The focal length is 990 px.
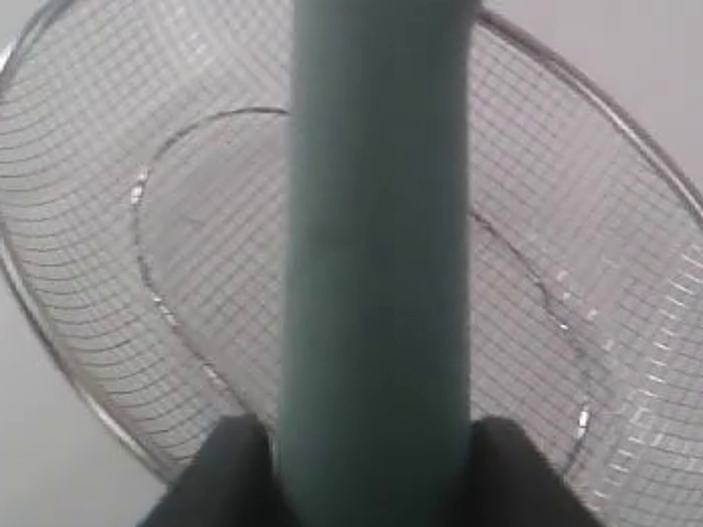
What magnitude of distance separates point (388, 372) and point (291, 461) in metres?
0.014

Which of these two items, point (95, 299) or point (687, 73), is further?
point (687, 73)

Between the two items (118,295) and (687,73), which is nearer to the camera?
(118,295)

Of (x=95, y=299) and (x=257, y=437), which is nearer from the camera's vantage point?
(x=257, y=437)

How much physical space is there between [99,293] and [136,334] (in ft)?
0.076

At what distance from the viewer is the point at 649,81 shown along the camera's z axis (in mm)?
468

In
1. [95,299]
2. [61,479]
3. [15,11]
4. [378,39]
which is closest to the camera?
[378,39]

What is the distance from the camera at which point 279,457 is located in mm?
109

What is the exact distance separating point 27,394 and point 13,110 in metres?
0.115

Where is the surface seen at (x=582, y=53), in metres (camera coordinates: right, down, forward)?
(0.110, -0.100, 0.472)

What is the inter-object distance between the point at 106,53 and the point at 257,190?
89 mm

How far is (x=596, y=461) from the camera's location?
1.257ft

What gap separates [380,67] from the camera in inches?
4.03

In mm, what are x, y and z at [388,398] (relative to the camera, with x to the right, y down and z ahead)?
(4, 14, 103)

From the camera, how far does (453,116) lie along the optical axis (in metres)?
0.106

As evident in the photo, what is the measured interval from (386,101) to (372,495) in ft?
0.133

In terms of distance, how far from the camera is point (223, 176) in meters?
0.425

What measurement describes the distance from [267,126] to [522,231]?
12.0 centimetres

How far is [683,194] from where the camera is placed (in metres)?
0.368

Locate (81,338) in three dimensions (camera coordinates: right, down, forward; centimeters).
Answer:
(-10.5, 2.9, 39.1)

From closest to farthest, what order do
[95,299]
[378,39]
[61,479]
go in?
[378,39], [61,479], [95,299]

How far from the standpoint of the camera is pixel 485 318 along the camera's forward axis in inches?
16.02

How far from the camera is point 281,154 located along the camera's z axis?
1.418 ft
